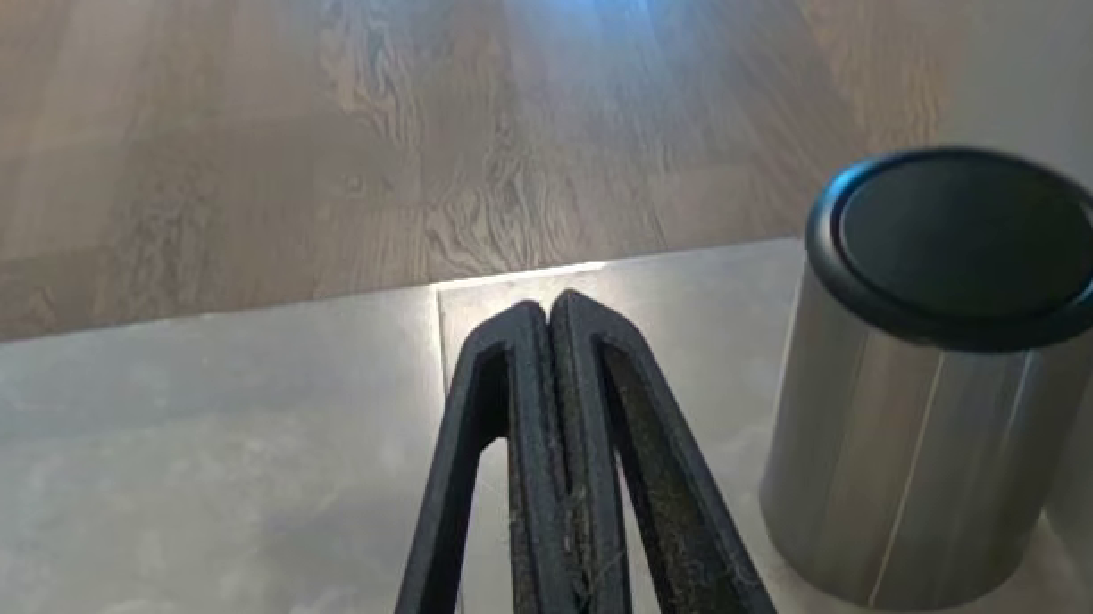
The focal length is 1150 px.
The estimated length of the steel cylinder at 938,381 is 35.6 centimetres.
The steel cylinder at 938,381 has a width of 19.7 centimetres.
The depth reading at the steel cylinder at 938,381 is 72.0 centimetres.
